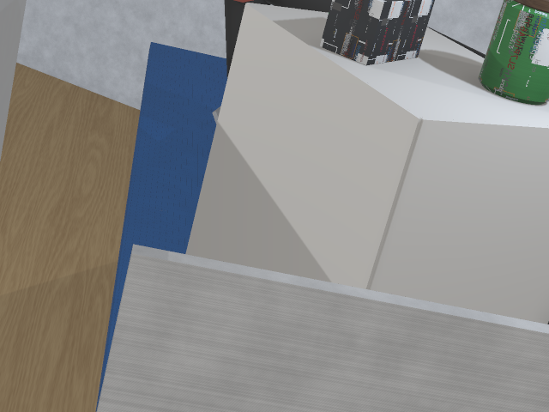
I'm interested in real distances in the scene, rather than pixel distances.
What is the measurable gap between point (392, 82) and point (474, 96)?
105mm

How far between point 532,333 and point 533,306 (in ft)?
0.972

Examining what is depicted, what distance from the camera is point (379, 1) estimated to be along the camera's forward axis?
124.7 centimetres

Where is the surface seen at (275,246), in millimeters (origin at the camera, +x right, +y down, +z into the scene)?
(2, 50, 1353)

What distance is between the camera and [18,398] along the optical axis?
2.917m

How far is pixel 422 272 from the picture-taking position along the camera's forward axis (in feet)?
4.005

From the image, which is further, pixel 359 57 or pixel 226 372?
pixel 359 57

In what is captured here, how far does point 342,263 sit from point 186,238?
0.703 m

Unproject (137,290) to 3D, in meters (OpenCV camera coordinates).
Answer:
(-0.125, 0.077, 1.009)

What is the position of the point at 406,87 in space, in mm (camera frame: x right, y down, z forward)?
(147, -133, 1227)

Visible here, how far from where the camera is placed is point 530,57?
4.154ft

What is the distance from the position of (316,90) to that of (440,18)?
3.469m

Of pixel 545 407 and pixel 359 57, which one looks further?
pixel 359 57

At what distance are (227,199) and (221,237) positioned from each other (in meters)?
0.053

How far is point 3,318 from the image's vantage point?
10.712 feet

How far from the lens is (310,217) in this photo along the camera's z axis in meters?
1.288

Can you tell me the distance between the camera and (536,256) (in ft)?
4.272

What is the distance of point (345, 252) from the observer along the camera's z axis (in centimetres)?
122.8

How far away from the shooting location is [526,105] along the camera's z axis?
128.9cm

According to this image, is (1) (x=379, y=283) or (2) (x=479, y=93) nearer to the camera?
(1) (x=379, y=283)

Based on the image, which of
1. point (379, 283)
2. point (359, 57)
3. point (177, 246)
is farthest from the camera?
point (177, 246)

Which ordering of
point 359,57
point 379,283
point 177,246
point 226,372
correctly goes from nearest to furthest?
point 226,372 < point 379,283 < point 359,57 < point 177,246

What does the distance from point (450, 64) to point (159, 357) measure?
578 mm
